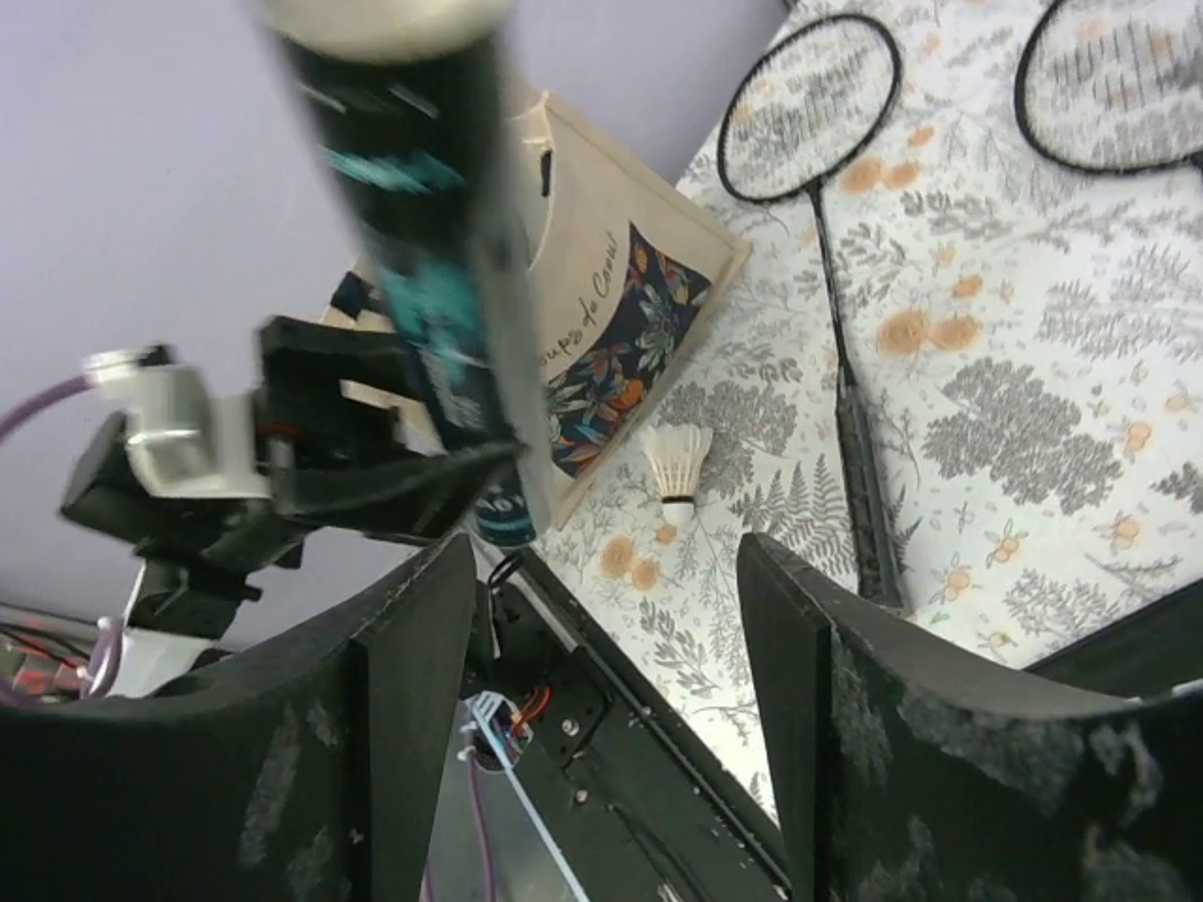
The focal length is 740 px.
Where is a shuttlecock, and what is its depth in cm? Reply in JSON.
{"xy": [673, 450], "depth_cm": 61.8}
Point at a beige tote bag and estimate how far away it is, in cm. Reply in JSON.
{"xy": [632, 264], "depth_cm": 60.7}
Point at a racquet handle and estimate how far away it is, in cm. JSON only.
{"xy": [871, 572], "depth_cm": 47.5}
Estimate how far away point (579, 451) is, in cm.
70.0
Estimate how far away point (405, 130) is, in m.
0.212
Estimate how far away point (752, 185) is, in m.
0.751
